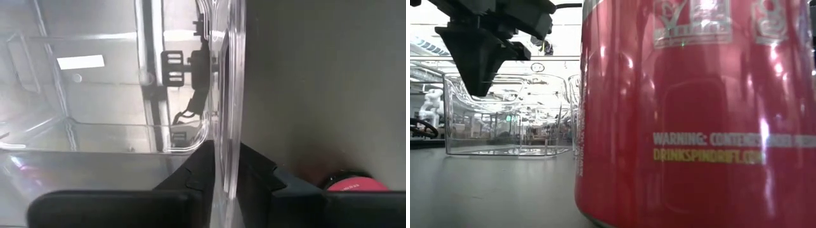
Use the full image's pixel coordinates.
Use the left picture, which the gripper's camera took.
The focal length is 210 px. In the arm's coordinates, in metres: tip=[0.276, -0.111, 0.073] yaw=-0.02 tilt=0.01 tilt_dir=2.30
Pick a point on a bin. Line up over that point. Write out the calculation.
Bin: at (107, 104)
Spot straight below the gripper: (217, 108)
Error right in the picture ≈ -0.099 m
Error up in the picture ≈ 0.002 m
Picture right, in the arm's axes = (cos(yaw), sin(yaw)) = (cos(-0.02), sin(-0.02)) = (1.000, -0.020)
Picture up, in the arm's axes = (-sin(yaw), cos(yaw)) = (0.020, 1.000)
Move = error right * picture right + error up * picture up = -0.099 * (1.000, -0.020) + 0.002 * (0.020, 1.000) = (-0.099, 0.004) m
Target = tip + move = (0.276, -0.111) + (-0.099, 0.004) = (0.177, -0.107) m
Length of the move = sqrt((-0.099)^2 + 0.004^2) = 0.099 m
Lined up before the move (within 0.02 m)? 0.099 >= 0.02, so no
